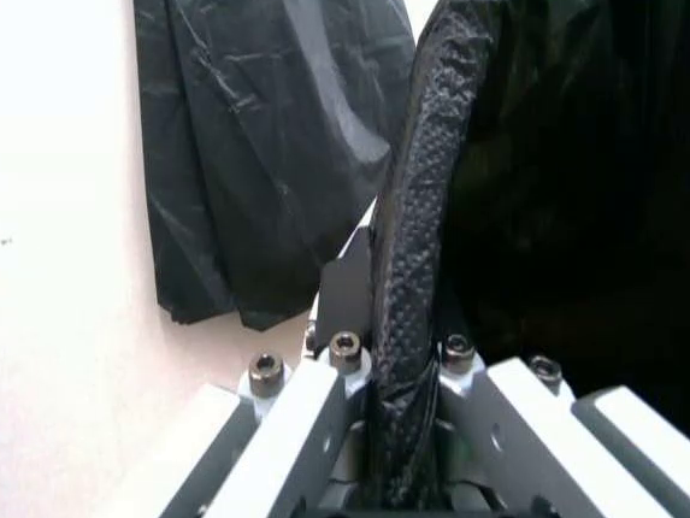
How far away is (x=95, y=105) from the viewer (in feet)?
1.218

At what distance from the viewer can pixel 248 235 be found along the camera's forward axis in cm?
39.7

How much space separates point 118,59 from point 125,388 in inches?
9.69

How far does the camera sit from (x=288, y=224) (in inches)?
16.01

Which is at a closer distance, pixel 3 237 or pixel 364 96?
pixel 3 237

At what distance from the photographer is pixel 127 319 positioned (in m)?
0.388

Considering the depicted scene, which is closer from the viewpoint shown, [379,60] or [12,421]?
[12,421]

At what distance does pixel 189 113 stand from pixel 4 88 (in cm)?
15.4

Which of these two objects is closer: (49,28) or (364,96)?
(49,28)

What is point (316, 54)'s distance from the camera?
1.380 ft

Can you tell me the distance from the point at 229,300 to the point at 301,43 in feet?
0.712

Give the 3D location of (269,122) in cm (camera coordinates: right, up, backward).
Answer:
(-7.7, 10.4, -39.5)

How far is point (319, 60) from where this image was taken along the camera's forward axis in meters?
0.424

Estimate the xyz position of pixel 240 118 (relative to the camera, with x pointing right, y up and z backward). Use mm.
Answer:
(-104, 105, -387)

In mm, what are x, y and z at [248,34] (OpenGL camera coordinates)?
(-96, 169, -388)

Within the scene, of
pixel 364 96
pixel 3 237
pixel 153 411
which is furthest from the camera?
pixel 364 96

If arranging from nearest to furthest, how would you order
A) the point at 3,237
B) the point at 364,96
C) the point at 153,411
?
the point at 3,237 → the point at 153,411 → the point at 364,96

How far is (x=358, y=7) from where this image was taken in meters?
0.457

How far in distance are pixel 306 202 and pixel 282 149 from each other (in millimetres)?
48

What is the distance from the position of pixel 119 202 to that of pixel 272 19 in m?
0.207

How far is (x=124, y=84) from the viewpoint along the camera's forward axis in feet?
1.257

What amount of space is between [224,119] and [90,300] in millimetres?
184

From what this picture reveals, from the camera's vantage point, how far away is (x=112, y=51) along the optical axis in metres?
0.377
